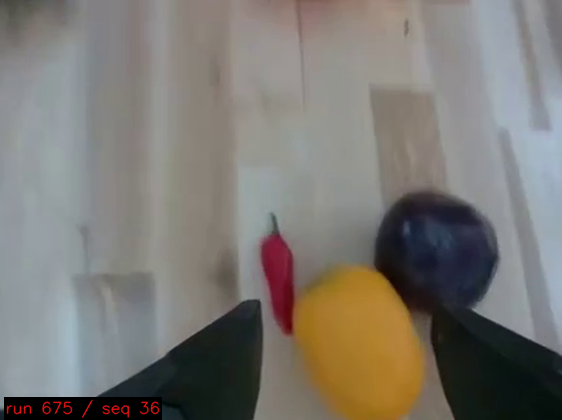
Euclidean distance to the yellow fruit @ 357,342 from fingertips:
8.6 cm
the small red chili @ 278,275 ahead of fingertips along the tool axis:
11.5 cm
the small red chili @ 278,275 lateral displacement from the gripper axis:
2.6 cm left
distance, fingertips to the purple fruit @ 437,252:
11.1 cm
